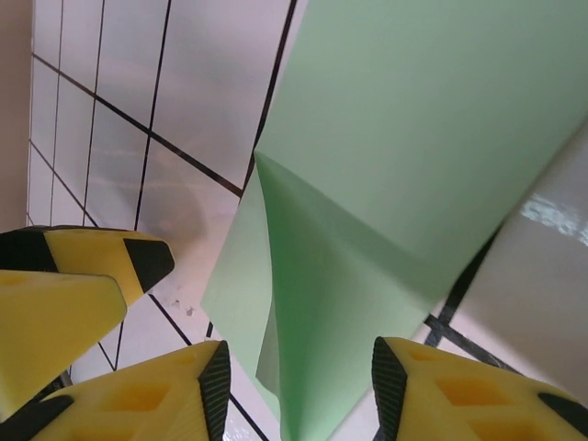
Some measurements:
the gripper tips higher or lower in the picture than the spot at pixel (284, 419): Higher.
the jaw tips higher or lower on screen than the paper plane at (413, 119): Lower.
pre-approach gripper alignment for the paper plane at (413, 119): 35 millimetres to the right, 52 millimetres up.
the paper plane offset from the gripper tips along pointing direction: 46 millimetres.
